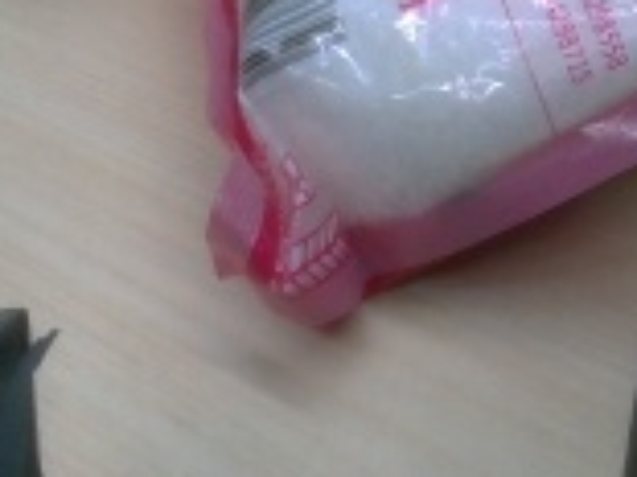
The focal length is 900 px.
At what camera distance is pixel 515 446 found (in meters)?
0.145

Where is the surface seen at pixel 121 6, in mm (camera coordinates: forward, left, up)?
(237, 52, 61)

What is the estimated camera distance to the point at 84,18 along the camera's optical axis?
23.5 centimetres

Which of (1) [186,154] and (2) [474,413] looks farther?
(1) [186,154]

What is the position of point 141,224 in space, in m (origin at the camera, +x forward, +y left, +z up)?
(0.185, 0.037, 0.003)

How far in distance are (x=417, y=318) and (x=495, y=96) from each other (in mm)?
43

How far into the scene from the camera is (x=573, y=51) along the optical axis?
0.453 feet

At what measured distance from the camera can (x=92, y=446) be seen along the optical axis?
5.97 inches

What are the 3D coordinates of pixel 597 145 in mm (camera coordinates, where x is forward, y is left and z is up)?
(146, -44, 14)

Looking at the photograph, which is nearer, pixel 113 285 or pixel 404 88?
pixel 404 88

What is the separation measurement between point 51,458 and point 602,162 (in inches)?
4.10

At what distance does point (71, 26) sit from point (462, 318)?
0.134m

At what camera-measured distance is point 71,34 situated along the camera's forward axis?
0.230 metres

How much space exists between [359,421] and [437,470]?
16 millimetres

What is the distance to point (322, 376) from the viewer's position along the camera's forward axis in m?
0.157

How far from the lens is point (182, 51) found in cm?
22.1

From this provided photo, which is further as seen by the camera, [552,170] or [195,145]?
[195,145]

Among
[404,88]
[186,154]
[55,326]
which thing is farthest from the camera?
[186,154]

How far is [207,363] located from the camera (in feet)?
0.527

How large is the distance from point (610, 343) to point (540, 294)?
0.59 inches

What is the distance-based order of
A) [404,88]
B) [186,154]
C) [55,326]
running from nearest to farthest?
[404,88] < [55,326] < [186,154]

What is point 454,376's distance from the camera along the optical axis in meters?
0.155

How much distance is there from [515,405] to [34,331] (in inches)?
3.56
